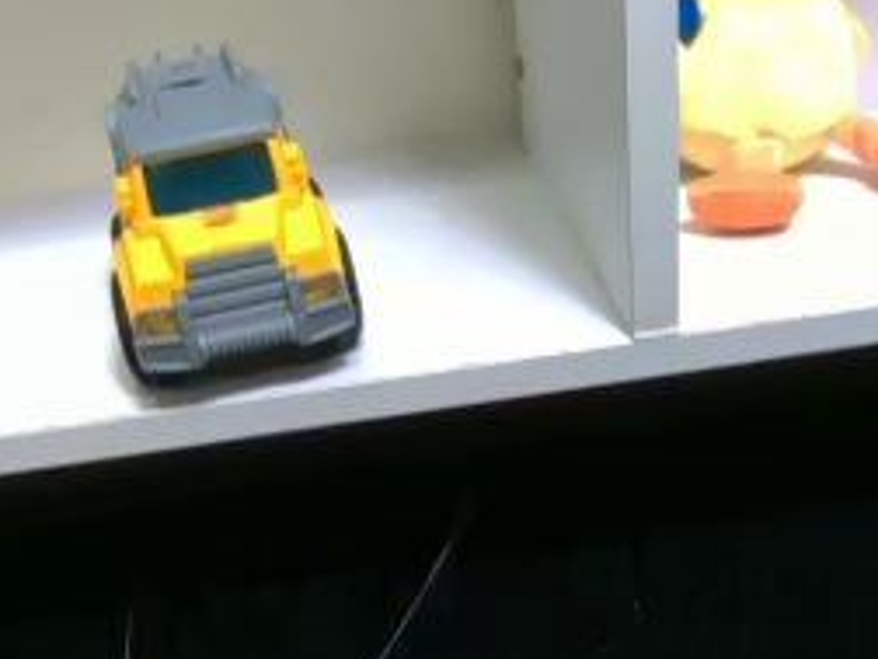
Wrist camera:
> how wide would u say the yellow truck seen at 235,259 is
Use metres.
About 0.05 metres
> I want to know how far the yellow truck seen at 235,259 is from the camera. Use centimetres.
About 28 centimetres
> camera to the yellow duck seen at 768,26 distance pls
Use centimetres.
About 34 centimetres
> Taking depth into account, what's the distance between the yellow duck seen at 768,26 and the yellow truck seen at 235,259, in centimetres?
About 18 centimetres
